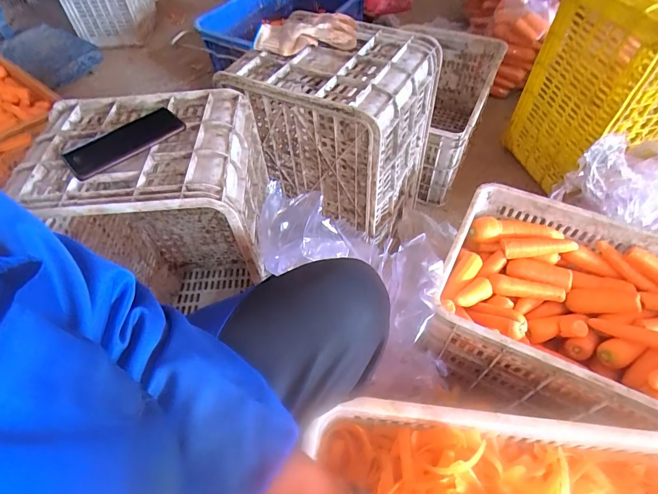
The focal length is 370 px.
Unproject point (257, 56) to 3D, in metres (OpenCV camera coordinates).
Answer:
(-0.141, -0.375, 0.740)

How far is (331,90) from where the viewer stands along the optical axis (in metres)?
0.643

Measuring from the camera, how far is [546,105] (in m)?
1.070

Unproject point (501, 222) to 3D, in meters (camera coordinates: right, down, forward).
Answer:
(0.373, -0.052, 0.811)

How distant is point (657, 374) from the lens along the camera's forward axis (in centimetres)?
60.3

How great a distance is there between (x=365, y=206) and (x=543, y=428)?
0.456 m

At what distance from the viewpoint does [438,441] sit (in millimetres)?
522

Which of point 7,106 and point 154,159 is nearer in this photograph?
point 154,159

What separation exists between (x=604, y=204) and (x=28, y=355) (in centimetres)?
107.5

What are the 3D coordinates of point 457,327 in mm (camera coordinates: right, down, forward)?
(215, 134, 629)

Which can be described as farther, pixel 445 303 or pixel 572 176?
pixel 572 176

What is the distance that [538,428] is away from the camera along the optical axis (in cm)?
49.2

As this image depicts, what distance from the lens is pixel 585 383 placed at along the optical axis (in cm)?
57.2

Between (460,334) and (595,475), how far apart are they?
0.247 metres

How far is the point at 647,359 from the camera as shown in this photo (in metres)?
0.662

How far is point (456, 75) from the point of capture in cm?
123.9

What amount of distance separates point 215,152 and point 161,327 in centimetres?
30.1

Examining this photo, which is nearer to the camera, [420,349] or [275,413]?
[275,413]

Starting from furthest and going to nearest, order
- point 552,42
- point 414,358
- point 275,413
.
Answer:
point 552,42, point 414,358, point 275,413

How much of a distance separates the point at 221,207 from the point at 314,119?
10.00 inches

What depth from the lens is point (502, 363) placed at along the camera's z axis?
0.654 meters

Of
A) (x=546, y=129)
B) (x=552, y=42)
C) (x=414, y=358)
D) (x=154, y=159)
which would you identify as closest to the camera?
(x=154, y=159)

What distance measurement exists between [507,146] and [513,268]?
58.6 cm
